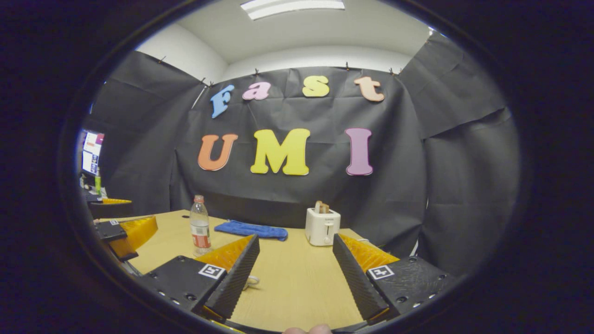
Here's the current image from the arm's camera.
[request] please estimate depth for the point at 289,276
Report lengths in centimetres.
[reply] approx. 31.1 cm
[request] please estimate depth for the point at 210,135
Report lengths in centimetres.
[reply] approx. 97.3 cm
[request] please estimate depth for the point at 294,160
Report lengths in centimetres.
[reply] approx. 84.6 cm
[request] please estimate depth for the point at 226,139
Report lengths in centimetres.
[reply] approx. 94.7 cm
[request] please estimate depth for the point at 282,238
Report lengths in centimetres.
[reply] approx. 60.8 cm
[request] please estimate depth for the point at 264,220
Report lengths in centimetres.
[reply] approx. 80.5 cm
